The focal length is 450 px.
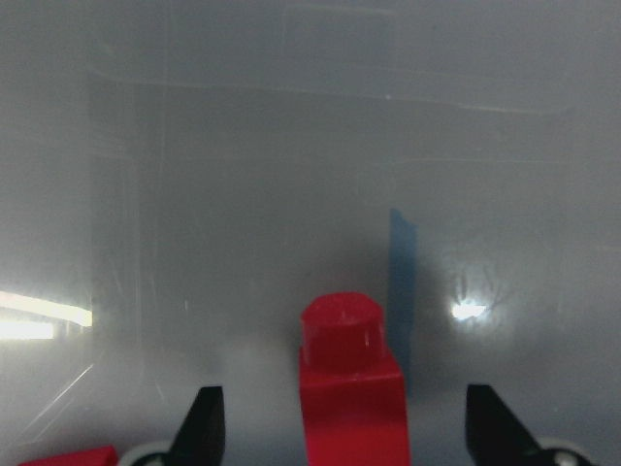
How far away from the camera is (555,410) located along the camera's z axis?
176 mm

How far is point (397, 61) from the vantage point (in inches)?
6.09

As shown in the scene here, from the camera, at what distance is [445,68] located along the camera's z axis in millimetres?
156

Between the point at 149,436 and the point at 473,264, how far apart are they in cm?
13.8

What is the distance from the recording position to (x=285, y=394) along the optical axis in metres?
0.171

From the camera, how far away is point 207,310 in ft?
0.540

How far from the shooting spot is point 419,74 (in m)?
0.156

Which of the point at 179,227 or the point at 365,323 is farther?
the point at 179,227

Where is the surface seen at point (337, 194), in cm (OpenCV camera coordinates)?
(0.8, -1.4, 16.1)

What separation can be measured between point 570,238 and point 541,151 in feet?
0.112

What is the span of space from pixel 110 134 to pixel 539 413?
191mm

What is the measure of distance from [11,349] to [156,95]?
4.22 inches

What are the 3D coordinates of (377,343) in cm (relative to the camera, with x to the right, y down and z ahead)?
(2.0, 3.5, 14.2)

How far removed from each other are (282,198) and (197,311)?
52 mm

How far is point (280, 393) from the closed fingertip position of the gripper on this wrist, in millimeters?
27

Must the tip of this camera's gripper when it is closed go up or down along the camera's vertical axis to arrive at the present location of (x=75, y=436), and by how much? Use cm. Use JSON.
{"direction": "down", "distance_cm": 1.9}

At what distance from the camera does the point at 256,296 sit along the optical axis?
165mm

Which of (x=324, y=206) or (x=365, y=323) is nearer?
(x=365, y=323)

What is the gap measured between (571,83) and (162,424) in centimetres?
19.5

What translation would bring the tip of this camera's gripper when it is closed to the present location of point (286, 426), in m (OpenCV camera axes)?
(-0.023, 0.016, 0.012)

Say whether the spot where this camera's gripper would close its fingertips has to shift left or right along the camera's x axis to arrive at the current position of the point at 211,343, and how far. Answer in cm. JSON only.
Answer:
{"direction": "left", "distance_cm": 5.0}

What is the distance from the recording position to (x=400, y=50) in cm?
15.4

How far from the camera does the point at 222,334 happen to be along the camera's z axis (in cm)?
16.6

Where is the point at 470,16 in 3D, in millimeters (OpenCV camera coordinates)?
(53, -74, 154)
